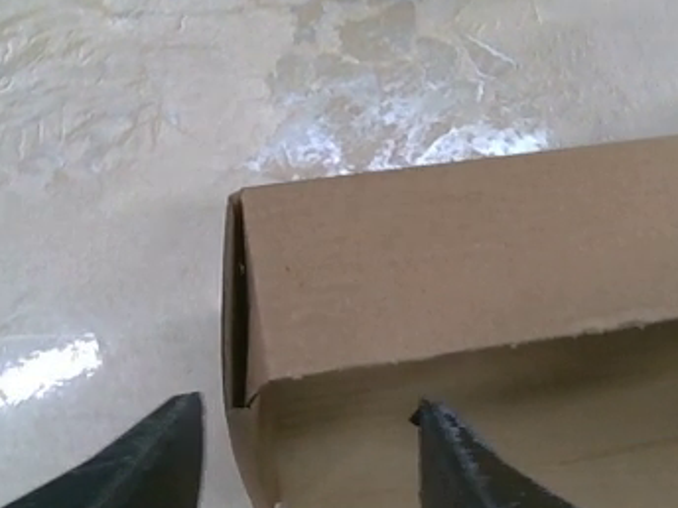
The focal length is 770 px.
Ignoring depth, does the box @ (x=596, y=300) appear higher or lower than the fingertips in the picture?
Higher

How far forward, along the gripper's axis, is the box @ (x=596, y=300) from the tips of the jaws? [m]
0.022 m

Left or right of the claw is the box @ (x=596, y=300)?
Right

